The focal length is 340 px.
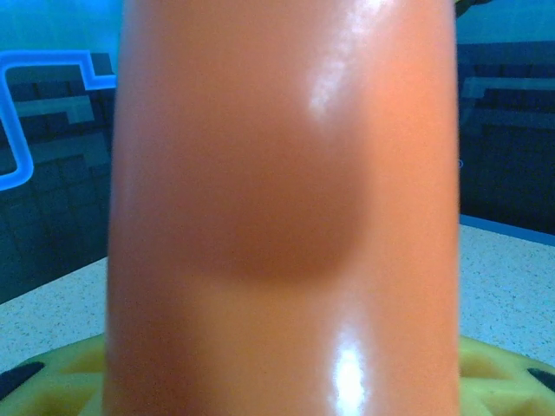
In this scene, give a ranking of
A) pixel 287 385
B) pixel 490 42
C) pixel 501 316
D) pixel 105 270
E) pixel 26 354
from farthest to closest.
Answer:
pixel 490 42 → pixel 105 270 → pixel 501 316 → pixel 26 354 → pixel 287 385

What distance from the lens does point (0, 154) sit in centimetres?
39.6

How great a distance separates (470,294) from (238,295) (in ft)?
1.52

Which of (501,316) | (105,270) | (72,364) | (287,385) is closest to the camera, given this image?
(287,385)

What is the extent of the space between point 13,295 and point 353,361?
21.19 inches

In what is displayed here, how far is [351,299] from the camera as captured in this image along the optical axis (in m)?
0.04

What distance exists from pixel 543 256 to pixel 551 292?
95 mm

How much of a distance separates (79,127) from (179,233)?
1.637ft

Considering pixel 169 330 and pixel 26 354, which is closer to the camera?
pixel 169 330

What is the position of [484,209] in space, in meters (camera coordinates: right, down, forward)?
(0.384, 0.003, 0.621)

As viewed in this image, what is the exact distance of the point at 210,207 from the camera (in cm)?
4.4

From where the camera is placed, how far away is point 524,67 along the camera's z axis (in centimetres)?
51.8

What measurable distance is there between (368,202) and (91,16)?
1.745ft

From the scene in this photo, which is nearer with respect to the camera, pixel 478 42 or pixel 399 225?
pixel 399 225

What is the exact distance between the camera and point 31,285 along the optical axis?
0.45 meters

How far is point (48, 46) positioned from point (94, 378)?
19.15 inches

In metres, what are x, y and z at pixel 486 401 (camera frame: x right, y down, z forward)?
(0.033, 0.031, 0.053)

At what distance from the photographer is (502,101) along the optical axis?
0.55m

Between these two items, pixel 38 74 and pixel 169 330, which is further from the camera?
pixel 38 74

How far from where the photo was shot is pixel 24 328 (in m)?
0.39

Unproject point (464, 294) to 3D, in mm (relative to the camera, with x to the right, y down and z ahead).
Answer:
(236, 109, 422)

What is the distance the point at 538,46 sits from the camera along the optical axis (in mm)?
500

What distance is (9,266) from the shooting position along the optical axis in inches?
16.75
